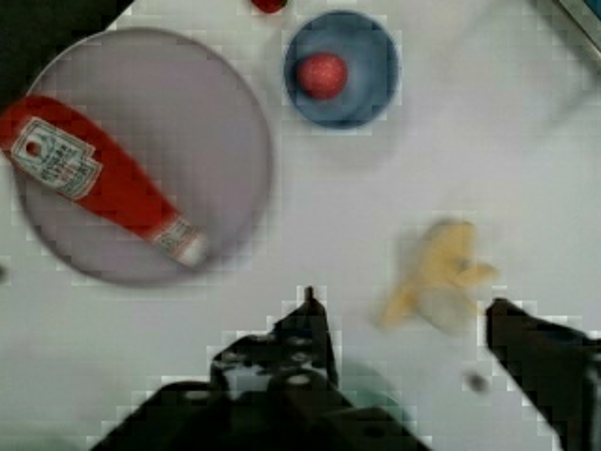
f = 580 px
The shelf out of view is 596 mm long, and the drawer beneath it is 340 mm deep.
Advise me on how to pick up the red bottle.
Grip it gently across the middle of its body so that it isn't squeezed hard.
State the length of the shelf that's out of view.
The shelf is 596 mm long.
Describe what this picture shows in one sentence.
A black robot gripper hovers over a white surface holding a greyish-lilac plate with a red ketchup bottle on it, a small blue bowl with a round red object inside, and a blurry yellow item.
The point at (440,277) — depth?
0.594 m.
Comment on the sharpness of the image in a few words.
Blurry, with visible compression artifacts.
